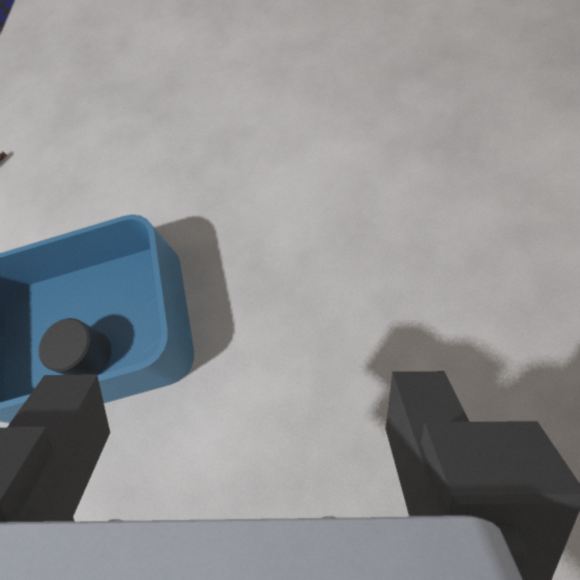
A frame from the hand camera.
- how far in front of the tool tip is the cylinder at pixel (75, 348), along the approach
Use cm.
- 10.2 centimeters
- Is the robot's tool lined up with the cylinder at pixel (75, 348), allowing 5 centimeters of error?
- no
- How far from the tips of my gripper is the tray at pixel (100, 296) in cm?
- 18.1 centimeters
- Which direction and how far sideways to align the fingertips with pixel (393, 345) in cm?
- right by 6.5 centimeters
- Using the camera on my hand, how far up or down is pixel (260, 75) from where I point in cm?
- up by 6.7 centimeters
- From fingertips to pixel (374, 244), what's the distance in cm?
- 15.9 centimeters
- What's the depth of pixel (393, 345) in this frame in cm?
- 24.2 centimeters
